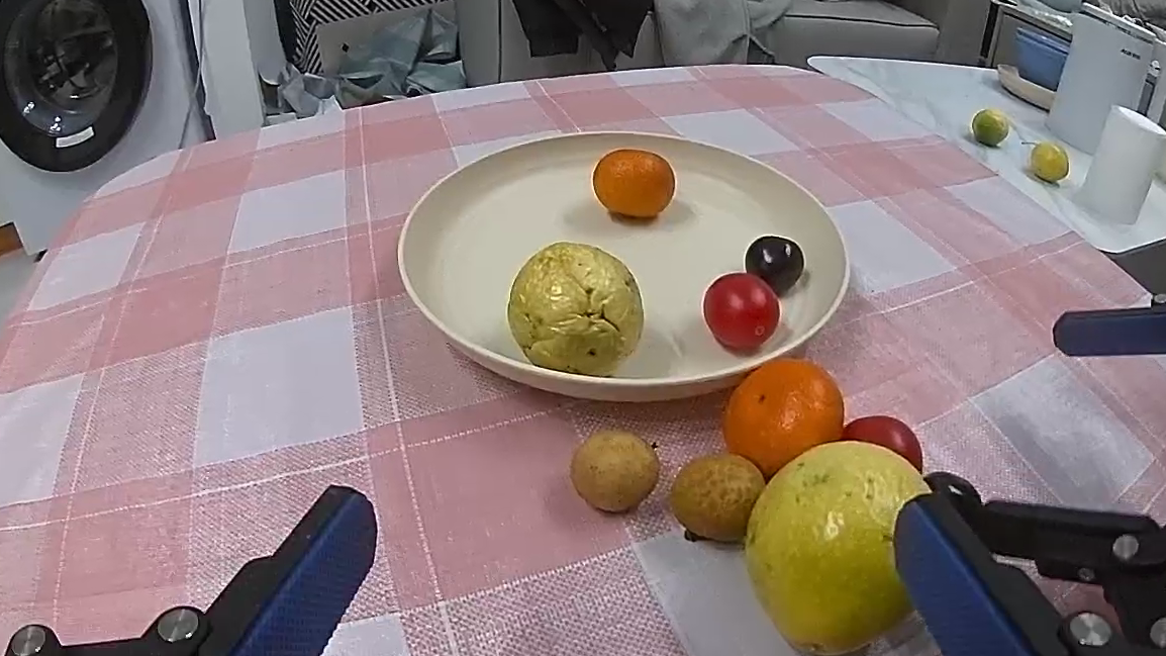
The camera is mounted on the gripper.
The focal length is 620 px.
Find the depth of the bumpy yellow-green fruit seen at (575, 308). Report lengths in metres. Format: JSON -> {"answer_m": 0.196}
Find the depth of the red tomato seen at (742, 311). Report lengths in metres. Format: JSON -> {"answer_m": 0.227}
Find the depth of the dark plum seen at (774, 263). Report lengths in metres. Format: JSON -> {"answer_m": 0.260}
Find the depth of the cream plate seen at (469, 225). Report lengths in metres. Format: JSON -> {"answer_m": 0.295}
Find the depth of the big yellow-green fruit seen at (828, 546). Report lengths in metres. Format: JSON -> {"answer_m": 0.129}
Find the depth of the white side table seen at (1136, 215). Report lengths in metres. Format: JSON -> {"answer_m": 0.562}
